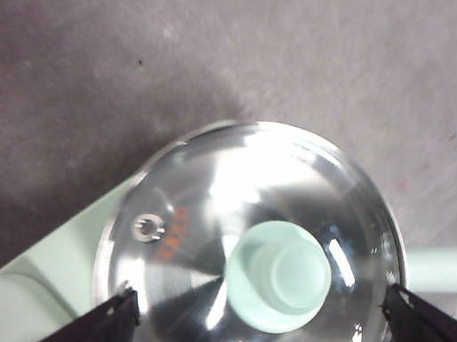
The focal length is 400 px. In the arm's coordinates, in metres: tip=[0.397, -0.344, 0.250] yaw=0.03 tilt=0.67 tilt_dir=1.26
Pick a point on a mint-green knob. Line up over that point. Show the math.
Mint-green knob: at (278, 275)
Going straight down, the gripper lands at: (234, 303)
Offset right in the image: about 0.013 m
Offset up in the image: about 0.010 m
Image right, in the arm's axes = (cos(yaw), sin(yaw)) = (cos(0.03), sin(0.03)) = (1.000, 0.030)
Image up, in the arm's axes = (-sin(yaw), cos(yaw)) = (-0.030, 1.000)
Move = offset right * image right + offset up * image up = 0.013 * (1.000, 0.030) + 0.010 * (-0.030, 1.000) = (0.013, 0.010) m
Goal = tip + move = (0.397, -0.344) + (0.013, 0.010) = (0.410, -0.334) m
Length of the move = sqrt(0.013^2 + 0.010^2) = 0.016 m
Lined up before the move (within 0.02 m)? 0.016 < 0.02, so yes
